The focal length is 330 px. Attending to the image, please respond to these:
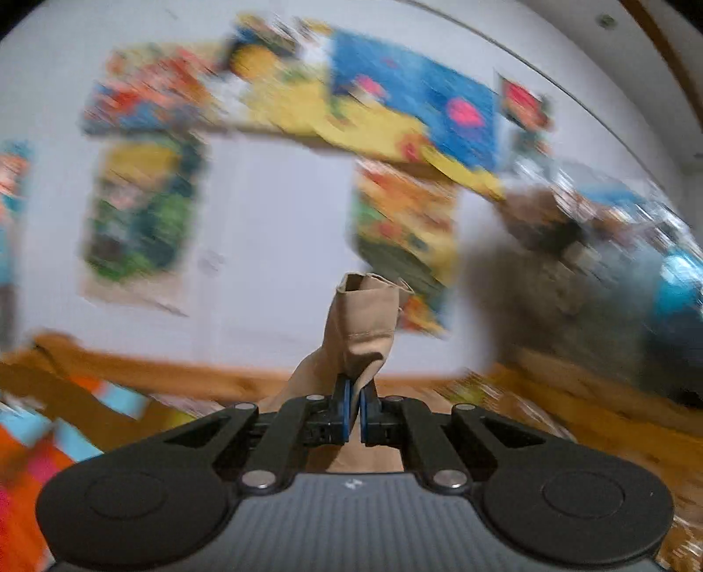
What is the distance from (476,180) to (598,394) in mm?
581

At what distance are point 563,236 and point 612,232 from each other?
0.390 feet

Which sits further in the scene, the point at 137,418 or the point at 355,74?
the point at 355,74

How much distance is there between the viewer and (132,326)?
56.6 centimetres

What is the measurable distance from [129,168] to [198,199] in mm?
185

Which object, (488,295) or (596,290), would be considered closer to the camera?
(596,290)

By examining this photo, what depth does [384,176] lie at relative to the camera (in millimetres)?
694

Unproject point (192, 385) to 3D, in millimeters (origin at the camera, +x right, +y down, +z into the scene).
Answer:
(-302, 146, 548)

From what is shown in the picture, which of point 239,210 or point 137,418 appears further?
point 239,210

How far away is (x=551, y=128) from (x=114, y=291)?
4.240 ft

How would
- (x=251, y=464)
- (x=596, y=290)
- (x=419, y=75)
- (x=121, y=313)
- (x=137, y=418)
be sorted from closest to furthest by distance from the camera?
(x=251, y=464) < (x=137, y=418) < (x=596, y=290) < (x=121, y=313) < (x=419, y=75)

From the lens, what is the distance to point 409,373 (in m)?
0.75

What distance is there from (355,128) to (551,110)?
73.0 centimetres

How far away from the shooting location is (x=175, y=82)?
522 millimetres

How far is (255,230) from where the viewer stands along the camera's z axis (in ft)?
2.06

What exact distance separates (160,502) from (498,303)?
2.876ft

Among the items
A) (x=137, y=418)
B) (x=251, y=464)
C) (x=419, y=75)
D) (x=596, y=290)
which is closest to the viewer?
(x=251, y=464)

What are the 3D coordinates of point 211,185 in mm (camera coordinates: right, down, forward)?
(-289, -246, 591)

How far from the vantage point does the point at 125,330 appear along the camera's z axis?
56.1 cm

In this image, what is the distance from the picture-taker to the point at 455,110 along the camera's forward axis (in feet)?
2.33

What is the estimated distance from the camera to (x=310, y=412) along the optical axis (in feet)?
0.33

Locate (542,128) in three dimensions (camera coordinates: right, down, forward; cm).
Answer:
(59.8, -56.4, 79.9)

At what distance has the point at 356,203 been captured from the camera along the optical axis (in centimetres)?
68.3
